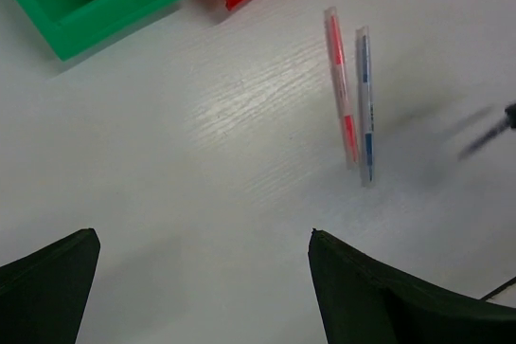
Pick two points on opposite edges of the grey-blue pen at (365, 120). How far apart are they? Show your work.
Real size: about 15.2 cm
Opposite edges: (362, 28), (368, 186)
Size in pixels = sqrt((368 - 362)^2 + (186 - 28)^2) = 158 px
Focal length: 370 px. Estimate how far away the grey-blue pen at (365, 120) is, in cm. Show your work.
Depth = focal length * real size / size in pixels = 370 * 15.2 / 158 = 35.6 cm
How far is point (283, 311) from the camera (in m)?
0.36
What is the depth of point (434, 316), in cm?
6.5
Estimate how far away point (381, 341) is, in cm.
8.5
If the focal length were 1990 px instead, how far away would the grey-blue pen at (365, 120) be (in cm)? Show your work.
Depth = focal length * real size / size in pixels = 1990 * 15.2 / 158 = 191.4 cm
